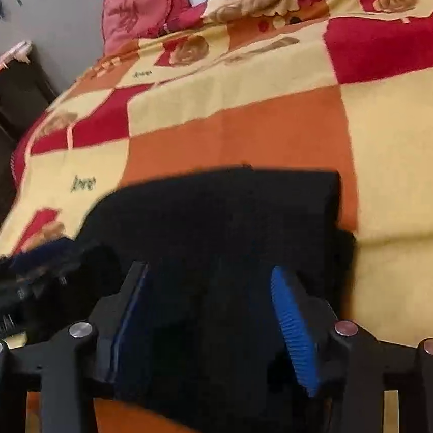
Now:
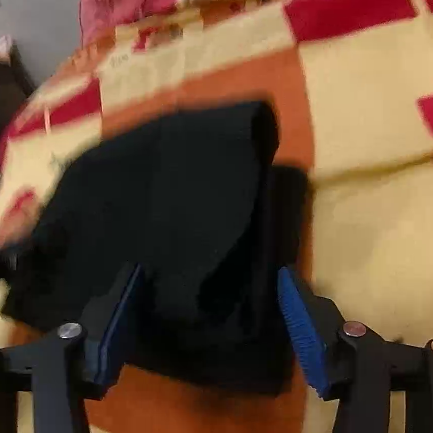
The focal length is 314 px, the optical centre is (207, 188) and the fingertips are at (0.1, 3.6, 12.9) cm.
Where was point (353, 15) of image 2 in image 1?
[396, 57]
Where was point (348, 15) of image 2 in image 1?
[391, 56]
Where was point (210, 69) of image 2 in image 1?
[249, 105]
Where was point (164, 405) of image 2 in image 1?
out of view
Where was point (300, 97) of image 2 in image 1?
[343, 145]
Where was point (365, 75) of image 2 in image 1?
[408, 125]
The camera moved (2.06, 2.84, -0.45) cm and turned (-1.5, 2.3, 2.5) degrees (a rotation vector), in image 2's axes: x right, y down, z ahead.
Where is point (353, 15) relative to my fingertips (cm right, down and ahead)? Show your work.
In image 1: (396, 57)
Lens distortion: too large to triangulate
Depth ≈ 23.3 cm
Right of the camera ≈ 13.4 cm
Down from the camera ≈ -15.8 cm
Offset = (right, down, depth) - fingertips = (13.4, -15.8, 23.3) - (0.1, 3.6, 12.9) = (13.3, -19.4, 10.4) cm
Between the fingers? no
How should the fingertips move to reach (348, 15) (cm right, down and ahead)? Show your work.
In image 1: (391, 56)
Lens distortion: too large to triangulate
Depth ≈ 23.5 cm
Right of the camera ≈ 12.9 cm
Down from the camera ≈ -15.9 cm
Offset = (right, down, depth) - fingertips = (12.9, -15.9, 23.5) - (0.1, 3.6, 12.9) = (12.8, -19.5, 10.6) cm
Between the fingers? no
